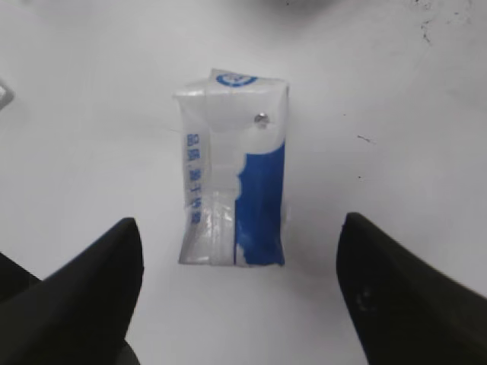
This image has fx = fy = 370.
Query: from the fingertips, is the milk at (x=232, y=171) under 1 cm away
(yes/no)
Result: No
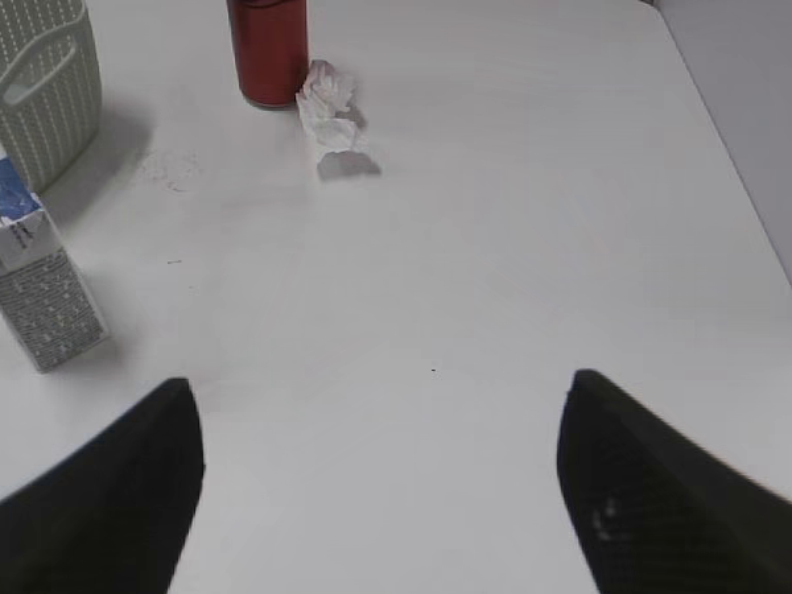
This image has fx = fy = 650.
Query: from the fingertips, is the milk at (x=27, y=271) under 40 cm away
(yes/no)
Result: Yes
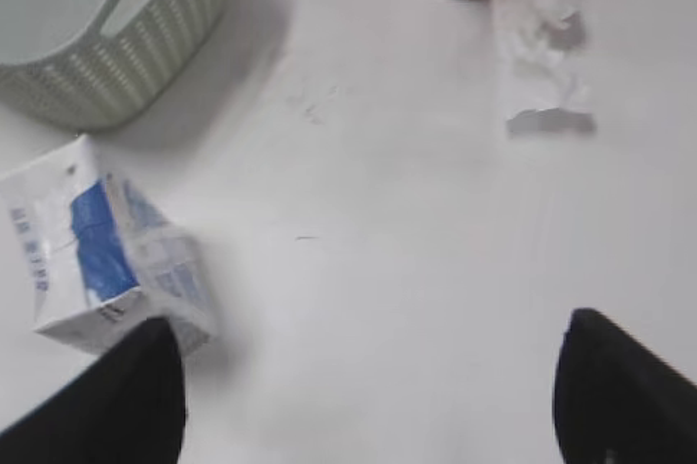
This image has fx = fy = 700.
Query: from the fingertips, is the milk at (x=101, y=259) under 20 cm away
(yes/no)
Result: Yes
